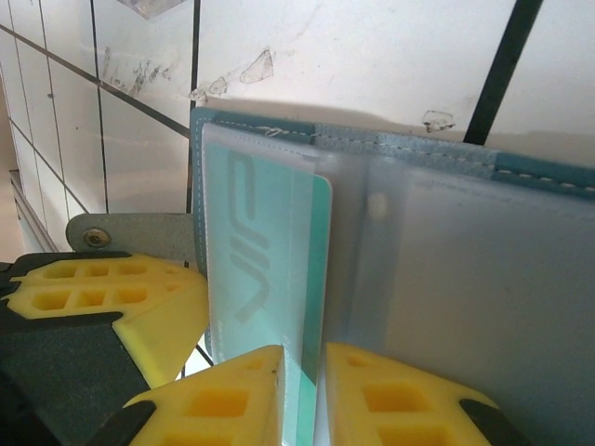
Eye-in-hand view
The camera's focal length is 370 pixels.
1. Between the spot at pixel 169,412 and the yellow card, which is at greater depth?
no yellow card visible
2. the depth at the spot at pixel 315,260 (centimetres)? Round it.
8 centimeters
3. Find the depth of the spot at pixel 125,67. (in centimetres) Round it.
17 centimeters
